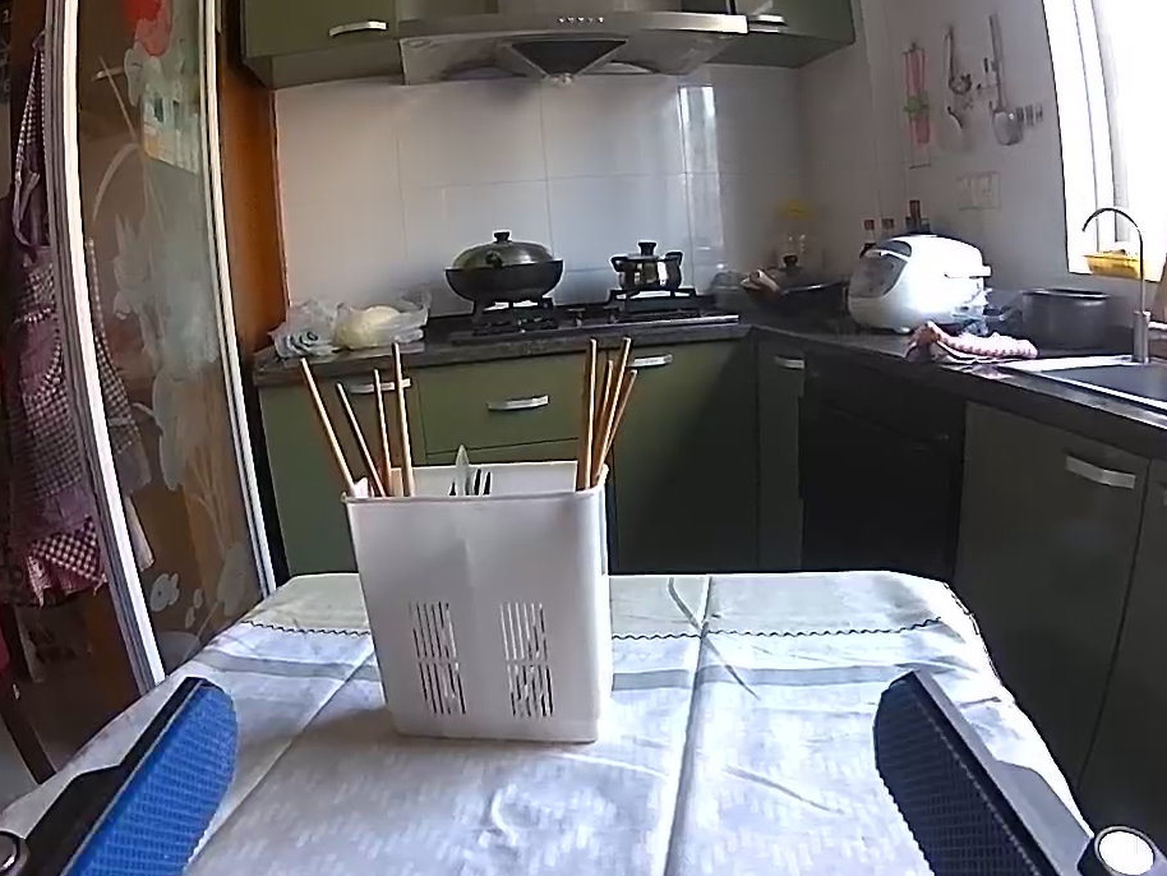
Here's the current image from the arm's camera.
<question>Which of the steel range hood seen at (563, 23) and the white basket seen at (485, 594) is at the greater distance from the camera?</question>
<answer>The steel range hood.</answer>
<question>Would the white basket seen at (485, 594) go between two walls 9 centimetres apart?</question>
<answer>No.</answer>
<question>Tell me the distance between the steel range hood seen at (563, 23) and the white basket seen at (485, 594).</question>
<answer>About 187.6 centimetres.</answer>
